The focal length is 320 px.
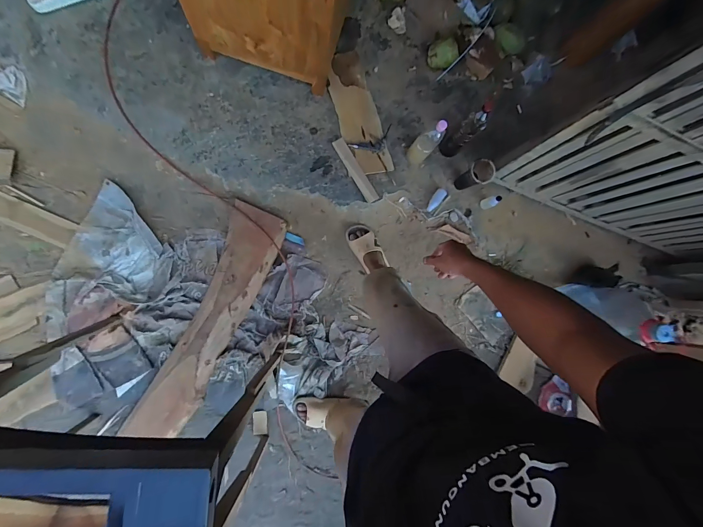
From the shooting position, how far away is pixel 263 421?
126.2 centimetres

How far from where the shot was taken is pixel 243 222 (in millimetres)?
1219

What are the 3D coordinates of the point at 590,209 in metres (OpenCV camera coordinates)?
(0.944, -0.216, 1.287)

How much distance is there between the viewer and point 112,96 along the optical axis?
1139mm

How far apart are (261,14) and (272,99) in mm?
299

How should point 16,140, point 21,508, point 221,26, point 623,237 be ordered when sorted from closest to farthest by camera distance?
point 21,508
point 221,26
point 16,140
point 623,237

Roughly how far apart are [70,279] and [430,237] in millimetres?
1406

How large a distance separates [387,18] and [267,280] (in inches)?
46.86

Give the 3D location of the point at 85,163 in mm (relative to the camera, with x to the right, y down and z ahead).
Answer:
(-1013, -383, 1167)

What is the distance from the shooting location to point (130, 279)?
3.914 feet

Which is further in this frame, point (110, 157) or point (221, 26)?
point (110, 157)

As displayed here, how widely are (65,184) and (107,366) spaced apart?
0.704 m

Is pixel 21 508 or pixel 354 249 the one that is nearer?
pixel 21 508

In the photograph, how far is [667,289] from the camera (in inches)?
55.09

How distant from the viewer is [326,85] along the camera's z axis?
1242 mm

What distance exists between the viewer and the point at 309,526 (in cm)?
122.5

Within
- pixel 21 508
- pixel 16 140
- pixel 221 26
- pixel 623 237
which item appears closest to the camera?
pixel 21 508

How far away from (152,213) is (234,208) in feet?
1.052

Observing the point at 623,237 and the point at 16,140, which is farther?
the point at 623,237

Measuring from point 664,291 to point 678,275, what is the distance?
112 millimetres

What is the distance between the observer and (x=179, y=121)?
3.839ft

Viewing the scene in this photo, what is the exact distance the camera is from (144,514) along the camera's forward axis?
1.509 ft

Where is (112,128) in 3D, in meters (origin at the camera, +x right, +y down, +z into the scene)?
(-0.892, -0.504, 1.141)
